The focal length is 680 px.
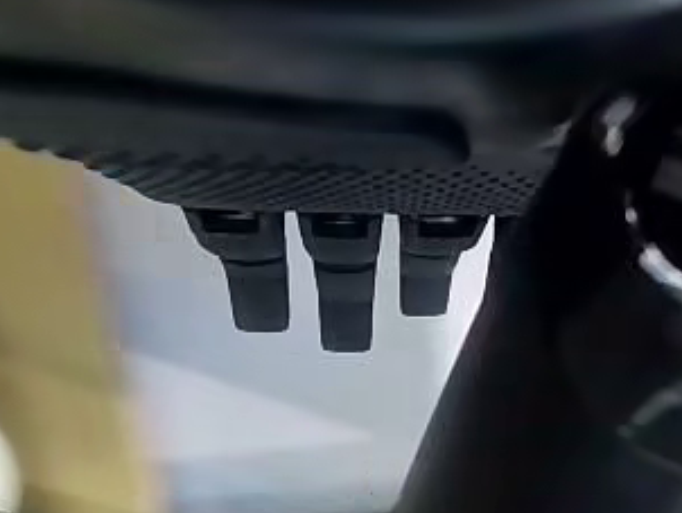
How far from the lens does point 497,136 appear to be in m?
0.06

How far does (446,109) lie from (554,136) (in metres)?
0.01

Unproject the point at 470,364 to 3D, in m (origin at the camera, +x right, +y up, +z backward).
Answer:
(0.013, -0.011, -0.065)

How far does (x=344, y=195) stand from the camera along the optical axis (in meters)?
0.08

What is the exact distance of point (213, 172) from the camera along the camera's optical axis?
0.07m

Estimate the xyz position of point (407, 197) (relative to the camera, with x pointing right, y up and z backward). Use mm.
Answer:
(8, 6, -79)

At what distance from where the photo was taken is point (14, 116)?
0.07m

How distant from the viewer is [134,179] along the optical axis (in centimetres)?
7.8

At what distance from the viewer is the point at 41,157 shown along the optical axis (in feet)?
0.83

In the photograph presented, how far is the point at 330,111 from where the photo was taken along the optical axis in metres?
0.06

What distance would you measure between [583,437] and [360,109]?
3.3cm

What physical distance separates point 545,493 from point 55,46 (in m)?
0.06

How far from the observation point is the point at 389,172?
72 mm

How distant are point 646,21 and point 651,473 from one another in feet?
0.12

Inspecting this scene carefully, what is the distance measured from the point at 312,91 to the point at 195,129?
0.01 m

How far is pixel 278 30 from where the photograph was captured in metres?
0.06

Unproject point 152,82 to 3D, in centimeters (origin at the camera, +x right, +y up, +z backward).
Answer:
(-1.5, 1.4, -6.0)
